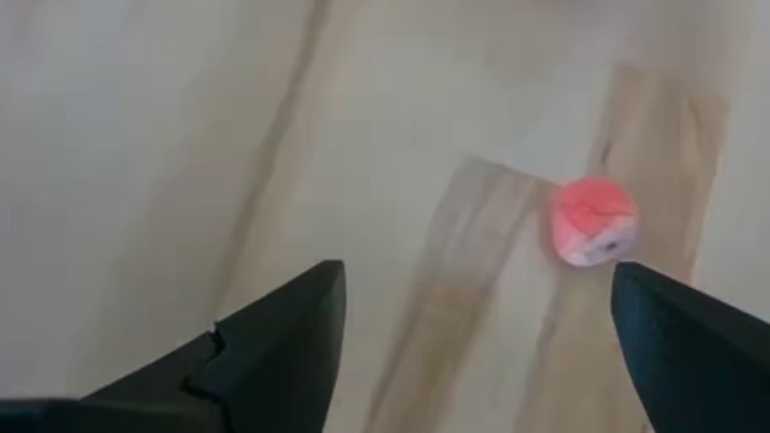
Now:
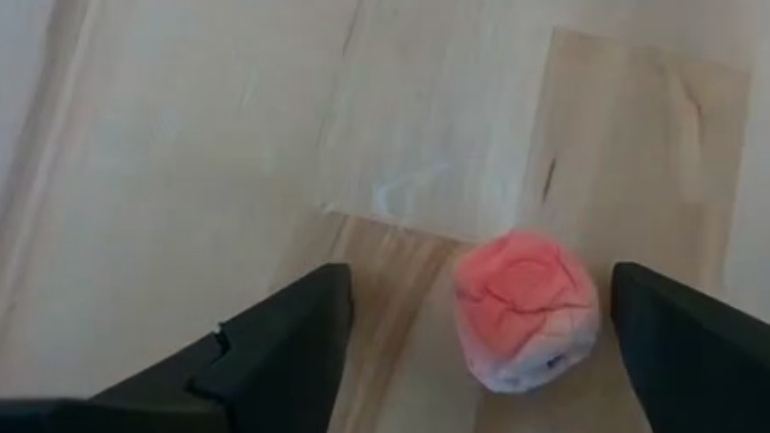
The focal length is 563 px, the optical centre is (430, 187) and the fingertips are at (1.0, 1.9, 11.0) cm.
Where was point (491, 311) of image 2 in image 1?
[579, 212]
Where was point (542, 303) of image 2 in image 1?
[610, 210]
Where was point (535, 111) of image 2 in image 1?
[601, 110]
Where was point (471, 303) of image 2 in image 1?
[565, 209]
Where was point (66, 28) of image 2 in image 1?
[320, 22]
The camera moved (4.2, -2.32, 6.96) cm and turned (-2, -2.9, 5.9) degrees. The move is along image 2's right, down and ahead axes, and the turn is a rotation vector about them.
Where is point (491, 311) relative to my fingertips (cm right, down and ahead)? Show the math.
Match in image 1: (579, 212)
Lens distortion: small
Corrected for the turn = (579, 212) rotated by (2, 2.9, -5.9) degrees = (611, 175)
Parallax in y = 175 - 311 = -136 px
Pixels from centre = 175 - 187 = -12 px
Depth = (focal length · move down - pixels from centre · move ahead) / parallax = (563 · (-2.32) - (-12) · 6.96) / (-136) = (-1306.16 - (-83.52)) / (-136) = -1222.64 / (-136) = 9.0 cm
Right of the camera = (x - centre x) · depth / focal length = (491 - 430) · 9.0 / 563 = 1.0 cm
Down from the camera = (y - centre y) · depth / focal length = (311 - 187) · 9.0 / 563 = 2.0 cm
Offset = (right, down, depth) - fingertips = (1.0, 2.0, 9.0) - (1.0, 1.9, 11.0) = (0.0, 0.1, -2.0) cm
Would the fingertips close on that exact spot? yes
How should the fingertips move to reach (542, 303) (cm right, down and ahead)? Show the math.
Match in image 1: (610, 210)
Lens distortion: small
Corrected for the turn = (610, 210) rotated by (2, 2.9, -5.9) degrees = (642, 170)
Parallax in y = 170 - 303 = -133 px
Pixels from centre = 170 - 187 = -17 px
Depth = (focal length · move down - pixels from centre · move ahead) / parallax = (563 · (-2.32) - (-17) · 6.96) / (-133) = (-1306.16 - (-118.32)) / (-133) = -1187.84 / (-133) = 8.9 cm
Right of the camera = (x - centre x) · depth / focal length = (542 - 430) · 8.9 / 563 = 1.8 cm
Down from the camera = (y - centre y) · depth / focal length = (303 - 187) · 8.9 / 563 = 1.8 cm
Offset = (right, down, depth) - fingertips = (1.8, 1.8, 8.9) - (1.0, 1.9, 11.0) = (0.8, -0.1, -2.1) cm
Would the fingertips close on that exact spot? yes
